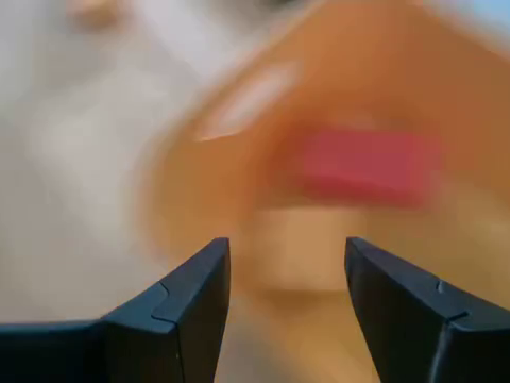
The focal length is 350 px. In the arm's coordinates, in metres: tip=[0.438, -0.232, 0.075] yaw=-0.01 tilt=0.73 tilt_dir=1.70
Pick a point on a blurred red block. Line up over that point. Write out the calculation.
Blurred red block: pixel (370, 165)
Where the gripper would land: (298, 278)
Gap right in the image ≈ 0.036 m
Gap up in the image ≈ 0.048 m
Image right, in the arm's axes = (cos(yaw), sin(yaw)) = (cos(-0.01), sin(-0.01)) = (1.000, -0.010)
Image up, in the arm's axes = (-sin(yaw), cos(yaw)) = (0.010, 1.000)
Move = gap right * image right + gap up * image up = 0.036 * (1.000, -0.010) + 0.048 * (0.010, 1.000) = (0.036, 0.048) m
Target = tip + move = (0.438, -0.232) + (0.036, 0.048) = (0.474, -0.184) m
Distance to move = sqrt(0.036^2 + 0.048^2) = 0.060 m
Lined up before moving (within 0.02 m)? 0.060 >= 0.02, so no
